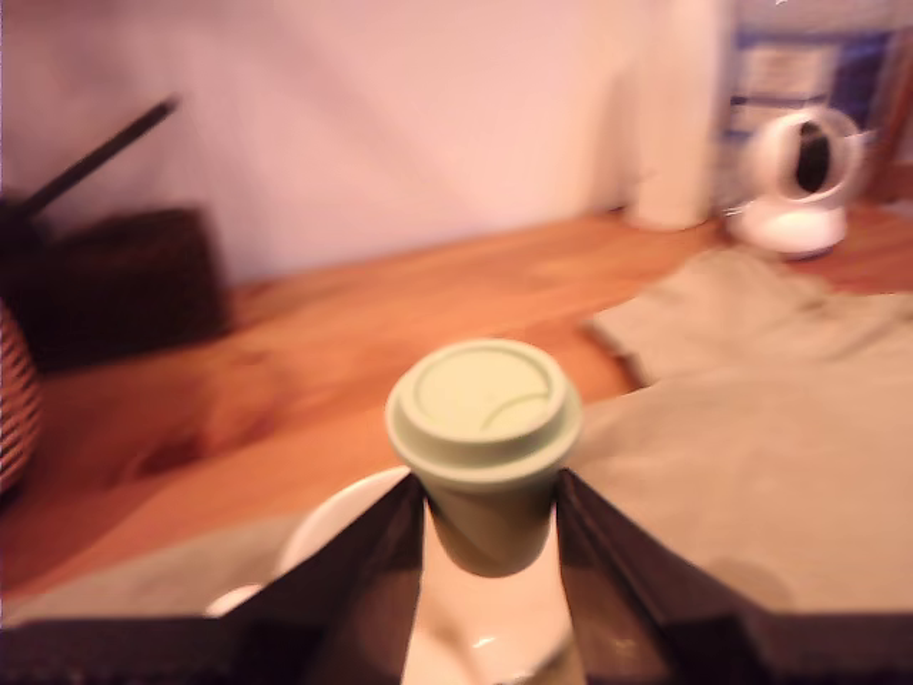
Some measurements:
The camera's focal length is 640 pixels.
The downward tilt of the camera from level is 29 degrees.
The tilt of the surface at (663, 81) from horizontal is 89 degrees.
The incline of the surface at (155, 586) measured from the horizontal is 25 degrees.
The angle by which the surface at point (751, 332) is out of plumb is 81 degrees.
